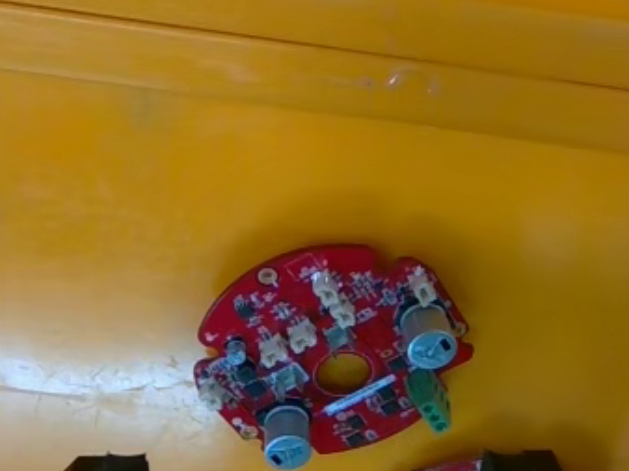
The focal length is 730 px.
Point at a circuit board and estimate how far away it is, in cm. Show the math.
Pixel: (278, 328)
Edges: (196, 381), (459, 315)
Apparent size = sqrt((459 - 196)^2 + (381 - 315)^2) = 271 px
Physical size ≈ 9.3 cm
Depth = focal length * physical size / apparent size = 730 * 9.3 / 271 = 25.1 cm
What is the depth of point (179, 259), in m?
0.25
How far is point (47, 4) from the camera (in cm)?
15.9
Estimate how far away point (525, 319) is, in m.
0.26
